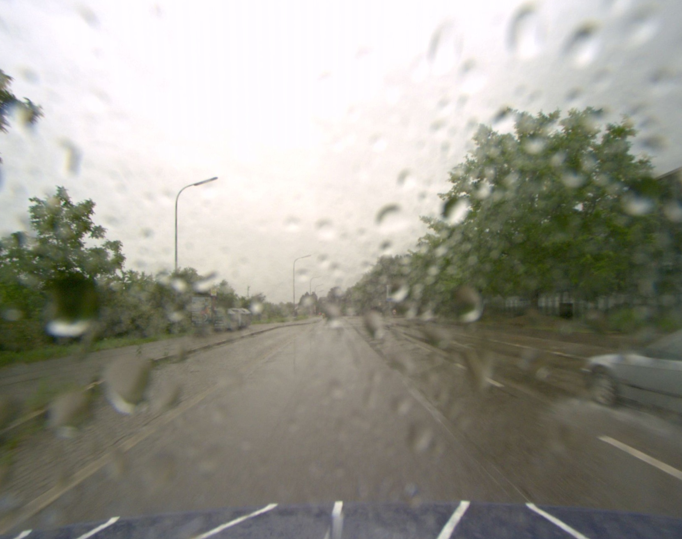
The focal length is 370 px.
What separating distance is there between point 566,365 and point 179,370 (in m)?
11.0

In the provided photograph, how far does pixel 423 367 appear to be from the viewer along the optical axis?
1020cm

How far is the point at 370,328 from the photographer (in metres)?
30.9

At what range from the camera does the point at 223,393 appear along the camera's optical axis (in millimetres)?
7351

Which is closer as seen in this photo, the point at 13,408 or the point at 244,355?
the point at 13,408

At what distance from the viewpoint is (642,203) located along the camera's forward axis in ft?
77.1

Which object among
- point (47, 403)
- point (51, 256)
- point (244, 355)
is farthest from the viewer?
point (51, 256)

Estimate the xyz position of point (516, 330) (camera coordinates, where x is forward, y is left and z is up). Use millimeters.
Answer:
(23135, -10980, -3909)

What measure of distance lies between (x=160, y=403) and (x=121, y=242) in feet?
55.2

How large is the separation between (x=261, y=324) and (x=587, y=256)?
27.1m

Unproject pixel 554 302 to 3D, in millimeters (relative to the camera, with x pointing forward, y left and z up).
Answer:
(38758, -22191, -3619)

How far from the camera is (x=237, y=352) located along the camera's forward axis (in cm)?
1486

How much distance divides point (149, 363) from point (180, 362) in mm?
1291

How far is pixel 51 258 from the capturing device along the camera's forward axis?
765 inches

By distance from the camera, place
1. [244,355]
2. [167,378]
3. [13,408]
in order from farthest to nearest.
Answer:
1. [244,355]
2. [167,378]
3. [13,408]

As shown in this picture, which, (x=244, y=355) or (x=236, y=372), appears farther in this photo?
(x=244, y=355)

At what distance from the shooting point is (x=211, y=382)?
847cm

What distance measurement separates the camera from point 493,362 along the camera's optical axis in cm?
1104

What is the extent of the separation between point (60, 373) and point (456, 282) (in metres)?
34.3

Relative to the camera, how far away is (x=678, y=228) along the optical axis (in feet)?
81.8

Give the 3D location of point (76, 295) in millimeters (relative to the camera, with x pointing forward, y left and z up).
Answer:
(18500, 13146, -1402)

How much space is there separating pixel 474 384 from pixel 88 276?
17638 mm

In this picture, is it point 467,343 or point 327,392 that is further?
point 467,343
